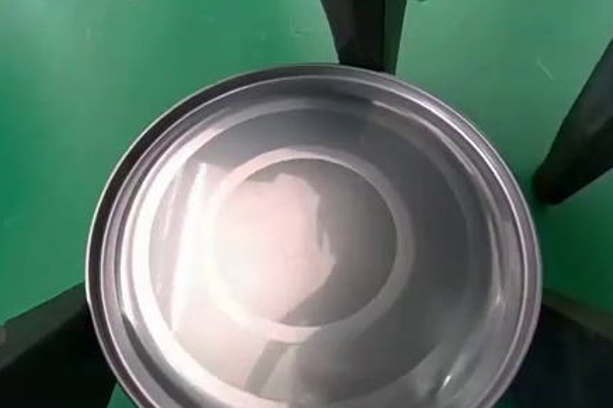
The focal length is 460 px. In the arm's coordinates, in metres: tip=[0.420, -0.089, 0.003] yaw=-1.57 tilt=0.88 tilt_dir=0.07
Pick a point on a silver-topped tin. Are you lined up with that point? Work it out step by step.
Silver-topped tin: pixel (314, 254)
Where the gripper would land if lowered vertically: (308, 285)
Gap right in the picture ≈ 0.001 m
Gap up in the picture ≈ -0.002 m
Picture right, in the arm's axes = (cos(yaw), sin(yaw)) = (cos(-1.57), sin(-1.57)) = (0.001, -1.000)
Picture up, in the arm's axes = (-sin(yaw), cos(yaw)) = (1.000, 0.001)
Move = gap right × picture right + gap up × picture up = 0.001 × (0.001, -1.000) + (-0.002) × (1.000, 0.001) = (-0.002, -0.001) m
New position = tip + move = (0.420, -0.089) + (-0.002, -0.001) = (0.418, -0.090) m
Length of the move = √((-0.002)² + (-0.001)²) = 0.002 m
Lined up (within 0.02 m)? 0.002 < 0.02, so yes
